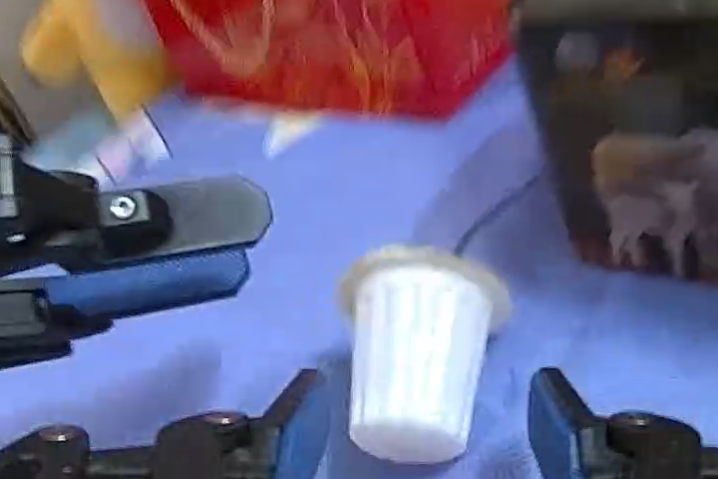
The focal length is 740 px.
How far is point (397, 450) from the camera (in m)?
0.161
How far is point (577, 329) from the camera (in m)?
0.194
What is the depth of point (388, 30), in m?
0.315
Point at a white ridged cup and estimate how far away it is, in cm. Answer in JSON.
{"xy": [425, 314], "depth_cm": 16.6}
